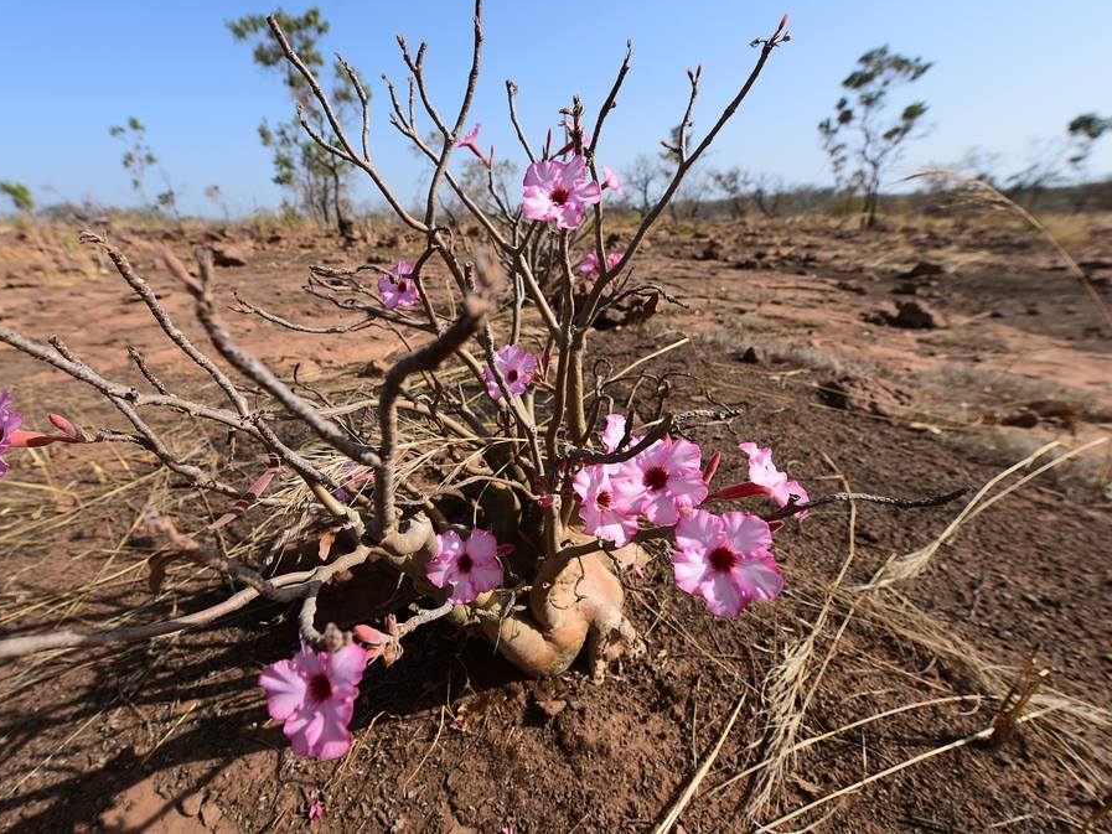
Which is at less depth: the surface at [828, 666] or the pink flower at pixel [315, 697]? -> The pink flower at pixel [315, 697].
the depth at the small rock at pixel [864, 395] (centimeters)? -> Approximately 116.9 centimetres.
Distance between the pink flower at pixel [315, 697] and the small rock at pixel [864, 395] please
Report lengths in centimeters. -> Approximately 111.4 centimetres.
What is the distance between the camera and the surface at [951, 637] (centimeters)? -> Approximately 69.1 centimetres.
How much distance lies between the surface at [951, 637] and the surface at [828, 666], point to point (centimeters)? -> Approximately 13.7 centimetres.
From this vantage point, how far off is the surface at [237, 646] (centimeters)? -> Approximately 76.1 centimetres.
